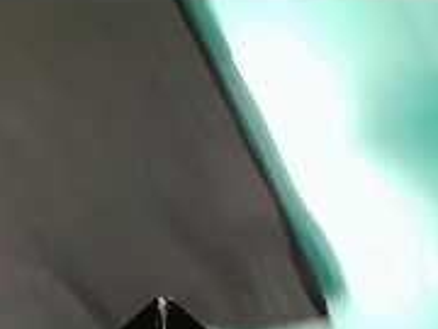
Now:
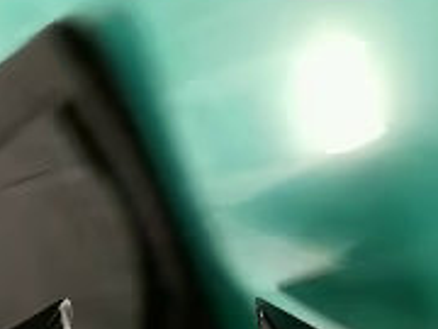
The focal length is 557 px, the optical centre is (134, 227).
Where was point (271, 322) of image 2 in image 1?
on the gripper
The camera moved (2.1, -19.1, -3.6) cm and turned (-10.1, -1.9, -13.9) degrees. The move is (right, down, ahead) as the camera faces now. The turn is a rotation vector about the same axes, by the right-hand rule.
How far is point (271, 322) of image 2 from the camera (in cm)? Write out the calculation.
Same point in image 1: it moves with the camera, so can't triangulate
Depth by eye ≈ 14.8 cm
